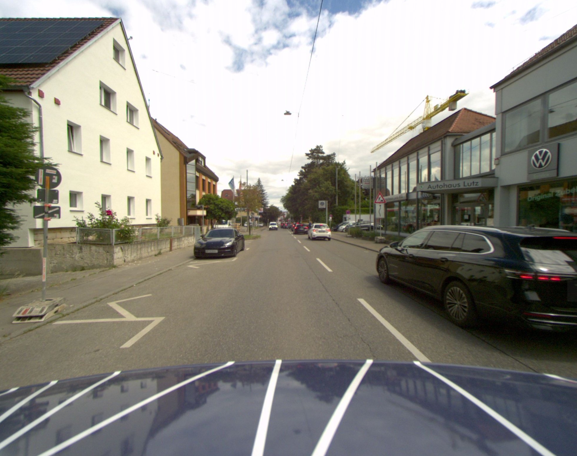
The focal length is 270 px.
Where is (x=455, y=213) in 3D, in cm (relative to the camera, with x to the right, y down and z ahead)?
(984, -82, 1626)

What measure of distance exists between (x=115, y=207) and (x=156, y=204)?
4.65 metres

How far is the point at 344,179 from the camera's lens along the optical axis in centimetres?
5240

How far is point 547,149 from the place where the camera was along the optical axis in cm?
1015

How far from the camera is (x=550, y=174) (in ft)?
34.5

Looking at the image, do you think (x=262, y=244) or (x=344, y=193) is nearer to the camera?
(x=262, y=244)

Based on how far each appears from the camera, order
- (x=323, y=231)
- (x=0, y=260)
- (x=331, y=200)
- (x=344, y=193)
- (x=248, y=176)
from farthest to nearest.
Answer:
1. (x=331, y=200)
2. (x=344, y=193)
3. (x=248, y=176)
4. (x=323, y=231)
5. (x=0, y=260)

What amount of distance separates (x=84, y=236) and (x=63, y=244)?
1.82 metres

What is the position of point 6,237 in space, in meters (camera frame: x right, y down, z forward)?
(-5.78, 0.20, 5.28)

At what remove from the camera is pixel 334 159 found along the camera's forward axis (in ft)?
174

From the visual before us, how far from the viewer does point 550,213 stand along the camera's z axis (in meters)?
25.9

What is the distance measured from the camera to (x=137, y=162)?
15.8 m

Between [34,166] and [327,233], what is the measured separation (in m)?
19.6

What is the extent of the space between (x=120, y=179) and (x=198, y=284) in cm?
1002

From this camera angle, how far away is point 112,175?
13.4 m

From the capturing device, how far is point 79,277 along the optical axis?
342 inches

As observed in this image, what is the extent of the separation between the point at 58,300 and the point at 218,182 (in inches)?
1277

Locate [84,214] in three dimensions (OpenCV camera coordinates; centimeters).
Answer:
(-899, -61, 1146)

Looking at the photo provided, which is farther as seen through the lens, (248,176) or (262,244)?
(248,176)

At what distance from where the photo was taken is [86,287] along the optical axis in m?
7.18

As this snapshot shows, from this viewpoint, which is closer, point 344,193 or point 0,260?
point 0,260

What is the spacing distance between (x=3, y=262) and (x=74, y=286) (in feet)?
7.18

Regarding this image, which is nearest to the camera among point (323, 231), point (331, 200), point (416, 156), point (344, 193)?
point (416, 156)
